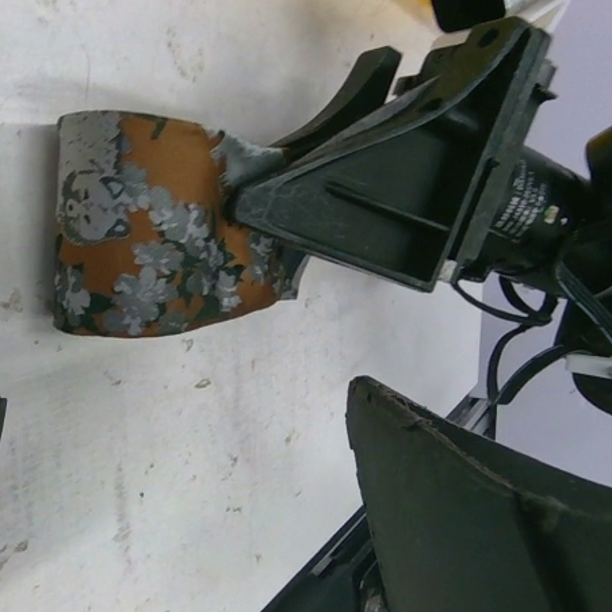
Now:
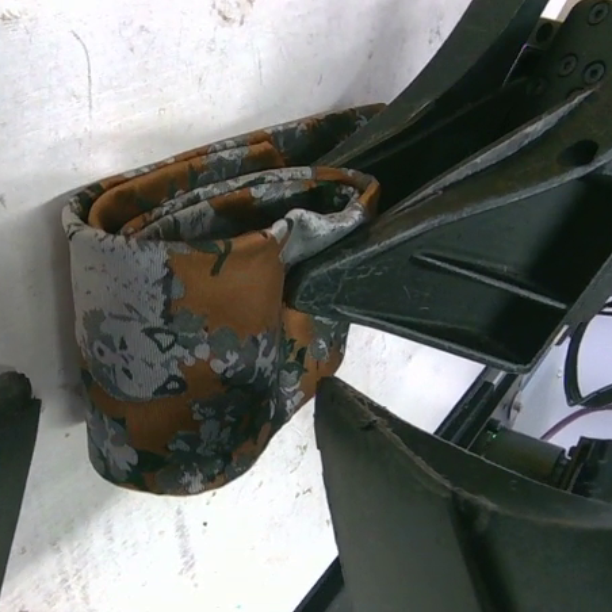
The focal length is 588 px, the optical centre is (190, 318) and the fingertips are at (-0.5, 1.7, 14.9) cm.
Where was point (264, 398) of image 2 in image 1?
[196, 266]
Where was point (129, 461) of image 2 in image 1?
[83, 304]
